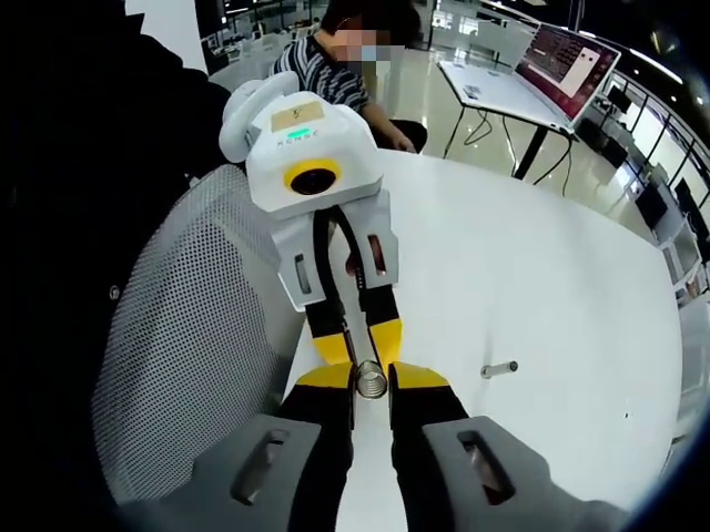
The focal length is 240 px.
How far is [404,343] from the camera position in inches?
9.62

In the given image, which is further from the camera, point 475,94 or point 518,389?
point 475,94

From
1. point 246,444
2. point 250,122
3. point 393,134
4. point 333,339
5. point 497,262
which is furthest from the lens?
point 393,134

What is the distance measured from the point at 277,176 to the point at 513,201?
0.42 m

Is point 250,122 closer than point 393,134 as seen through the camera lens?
Yes

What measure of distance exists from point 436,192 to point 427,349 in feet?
0.82

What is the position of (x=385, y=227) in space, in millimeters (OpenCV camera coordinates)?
(14, -22, 147)

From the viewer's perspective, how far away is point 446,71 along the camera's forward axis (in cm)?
38.5

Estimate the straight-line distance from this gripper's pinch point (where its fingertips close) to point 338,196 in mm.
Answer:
102

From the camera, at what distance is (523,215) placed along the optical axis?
343mm

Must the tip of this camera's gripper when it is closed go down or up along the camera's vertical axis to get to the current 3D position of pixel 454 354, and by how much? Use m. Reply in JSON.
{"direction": "down", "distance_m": 0.041}

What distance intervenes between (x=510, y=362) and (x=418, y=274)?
15.5cm

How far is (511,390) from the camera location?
0.674 ft

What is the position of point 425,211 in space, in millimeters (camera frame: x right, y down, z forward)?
(93, -78, 342)

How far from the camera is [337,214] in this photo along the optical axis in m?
0.15

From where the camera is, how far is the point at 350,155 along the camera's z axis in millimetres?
96

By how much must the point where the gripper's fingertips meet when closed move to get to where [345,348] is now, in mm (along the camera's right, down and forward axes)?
(-16, -6, 19)

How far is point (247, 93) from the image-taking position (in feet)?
0.29

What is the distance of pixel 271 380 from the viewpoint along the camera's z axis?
0.772 ft

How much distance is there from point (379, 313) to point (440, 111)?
2492 mm

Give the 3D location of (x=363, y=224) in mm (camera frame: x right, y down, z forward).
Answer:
(0, -24, 147)

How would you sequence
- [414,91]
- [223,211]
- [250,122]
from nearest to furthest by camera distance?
[250,122]
[223,211]
[414,91]

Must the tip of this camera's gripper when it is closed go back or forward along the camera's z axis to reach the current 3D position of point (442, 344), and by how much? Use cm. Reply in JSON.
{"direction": "forward", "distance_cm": 11.7}

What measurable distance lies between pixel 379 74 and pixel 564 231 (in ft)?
5.89

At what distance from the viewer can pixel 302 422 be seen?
0.06 meters

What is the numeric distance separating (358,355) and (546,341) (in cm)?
25.0

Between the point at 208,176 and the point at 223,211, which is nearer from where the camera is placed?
the point at 208,176
